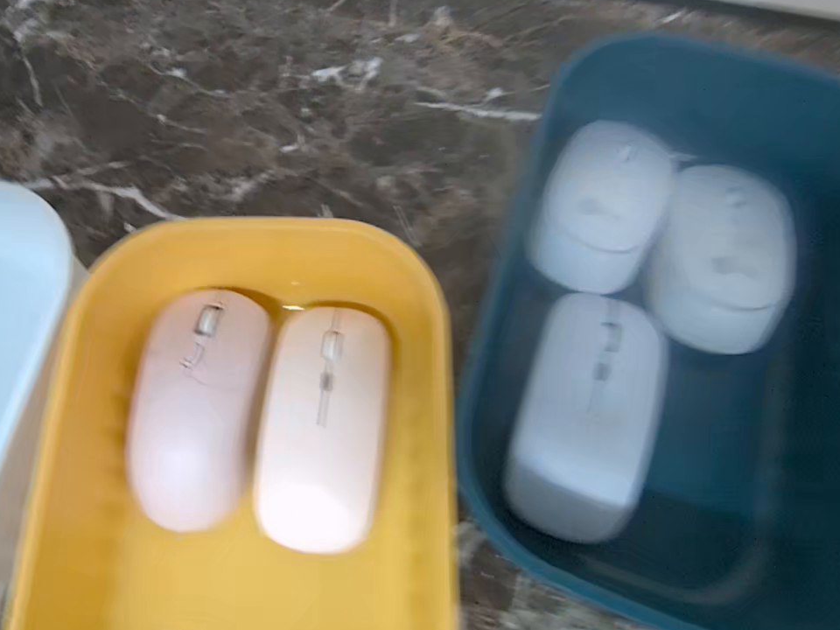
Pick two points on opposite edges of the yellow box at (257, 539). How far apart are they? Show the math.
Actual size ≈ 16.4 cm
Endpoints: (23, 539), (452, 539)
Size in pixels = 452 − 23 = 429 px
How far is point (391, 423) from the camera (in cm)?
29.4
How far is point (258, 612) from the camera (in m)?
0.28
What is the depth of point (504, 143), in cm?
35.0
